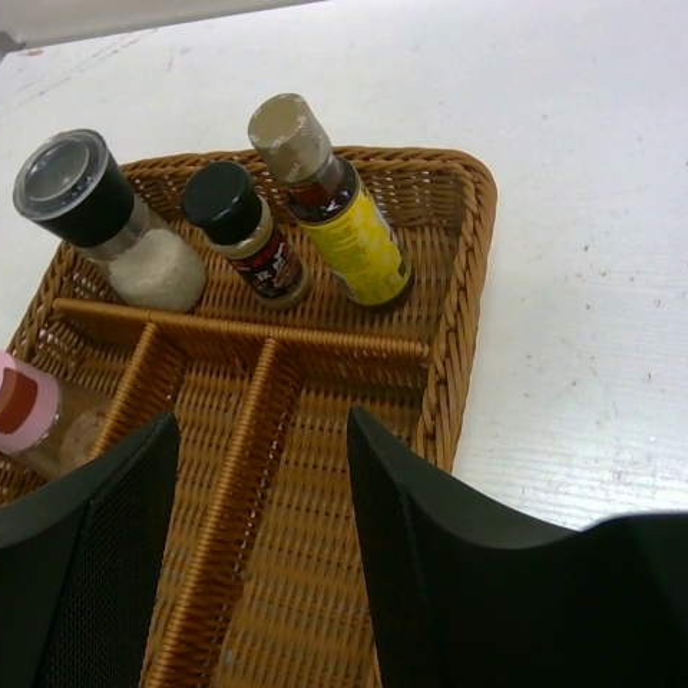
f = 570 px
<question>Is the pointing axis of your fingers within 4 cm of the slim dark bottle located at column 242, row 230?</question>
<answer>no</answer>
<question>The gripper needs to line up with the yellow-labelled bottle located at column 328, row 202; what side-to-side move does that take, in cm?</question>
<answer>2.8 cm right, roughly.</answer>
<question>Looking at the gripper, is the grey-lidded jar off to its left or its right?</question>
<answer>Left!</answer>
<question>How far forward, along the gripper's axis, is the yellow-labelled bottle located at column 328, row 202 from the tips of the jaws, in cm?</question>
<answer>About 13.9 cm along the axis.</answer>
